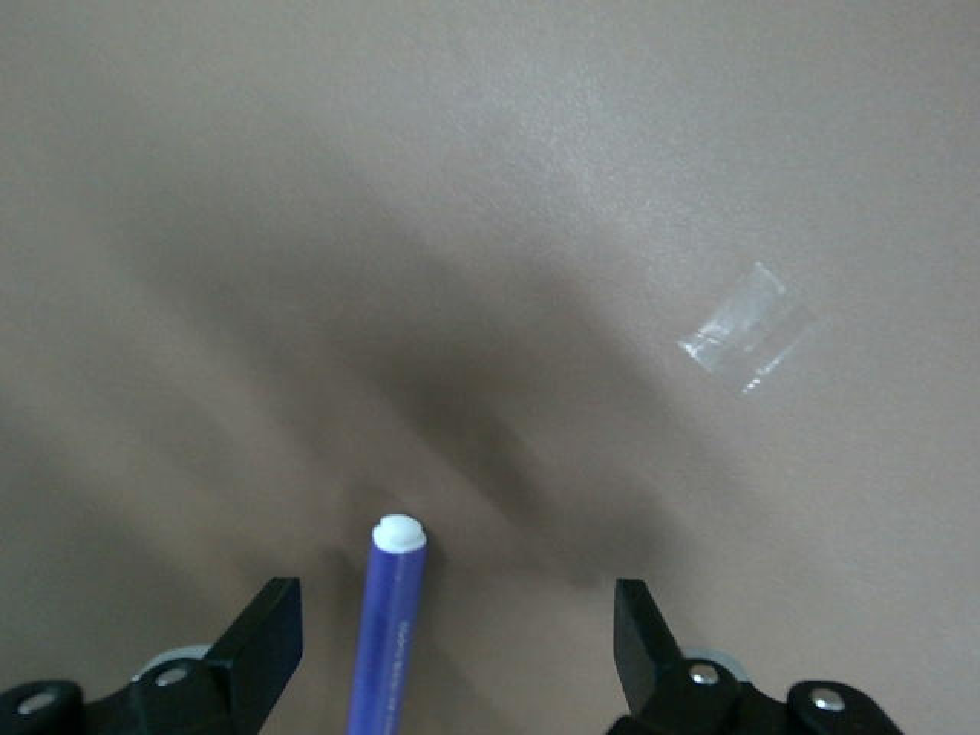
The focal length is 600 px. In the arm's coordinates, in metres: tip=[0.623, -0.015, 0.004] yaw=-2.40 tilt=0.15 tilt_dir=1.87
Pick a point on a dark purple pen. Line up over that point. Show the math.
Dark purple pen: pixel (391, 628)
Going straight down, the gripper lands at: (461, 577)
Gap right in the picture ≈ -0.019 m
Gap up in the picture ≈ -0.012 m
Picture right, in the arm's axes = (cos(yaw), sin(yaw)) = (cos(-2.40), sin(-2.40)) = (-0.737, -0.675)
Picture up, in the arm's axes = (-sin(yaw), cos(yaw)) = (0.675, -0.737)
Move = gap right × picture right + gap up × picture up = -0.019 × (-0.737, -0.675) + (-0.012) × (0.675, -0.737) = (0.006, 0.022) m
Goal = tip + move = (0.623, -0.015) + (0.006, 0.022) = (0.629, 0.007) m
Distance to move = √(0.006² + 0.022²) = 0.023 m
Lined up already (within 0.02 m)? 0.023 ≥ 0.02, so no
